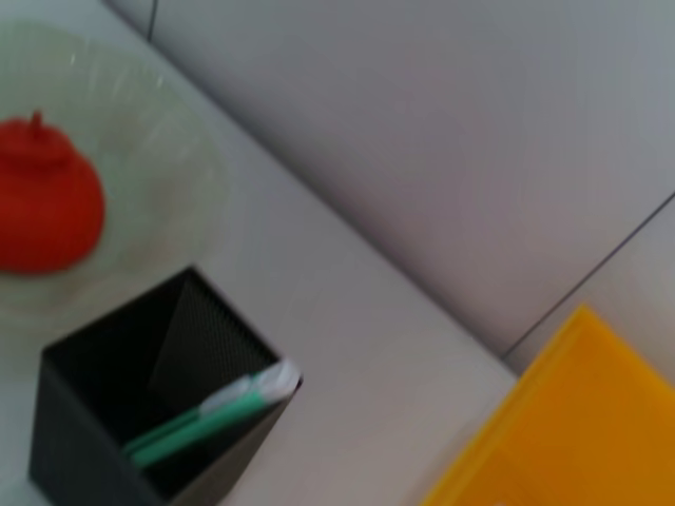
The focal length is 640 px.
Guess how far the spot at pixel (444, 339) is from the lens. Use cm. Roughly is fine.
About 46 cm.
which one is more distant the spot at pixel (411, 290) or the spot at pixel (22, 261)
The spot at pixel (411, 290).
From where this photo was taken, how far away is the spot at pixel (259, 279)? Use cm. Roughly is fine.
About 43 cm.
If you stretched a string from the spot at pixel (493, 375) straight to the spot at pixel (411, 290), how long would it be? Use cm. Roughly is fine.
About 8 cm.
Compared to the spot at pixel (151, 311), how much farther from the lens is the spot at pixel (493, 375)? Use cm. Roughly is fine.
About 18 cm.
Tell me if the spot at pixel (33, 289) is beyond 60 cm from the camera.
No.
